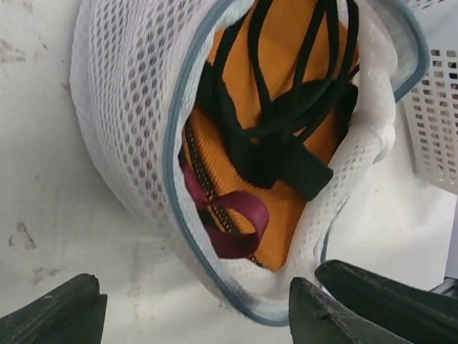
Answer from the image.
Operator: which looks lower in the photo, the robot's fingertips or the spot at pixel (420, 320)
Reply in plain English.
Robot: In the photo, the spot at pixel (420, 320) appears lower than the robot's fingertips.
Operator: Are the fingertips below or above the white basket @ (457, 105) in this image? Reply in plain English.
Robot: In the image, the fingertips are below the white basket @ (457, 105).
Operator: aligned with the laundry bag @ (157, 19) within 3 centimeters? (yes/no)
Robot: no
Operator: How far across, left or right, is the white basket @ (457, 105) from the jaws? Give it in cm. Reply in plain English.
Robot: The lateral move that lines the hand up with the white basket @ (457, 105) is 22.1 centimeters right.
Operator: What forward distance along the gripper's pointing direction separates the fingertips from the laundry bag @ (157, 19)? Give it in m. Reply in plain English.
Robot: The forward offset of the laundry bag @ (157, 19) from the gripper's fingertips along the approach axis is 0.056 meters.
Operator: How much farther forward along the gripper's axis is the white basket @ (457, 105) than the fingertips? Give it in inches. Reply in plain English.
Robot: In the pointing direction, the distance still to close between the jaws and the white basket @ (457, 105) is 10.2 inches.
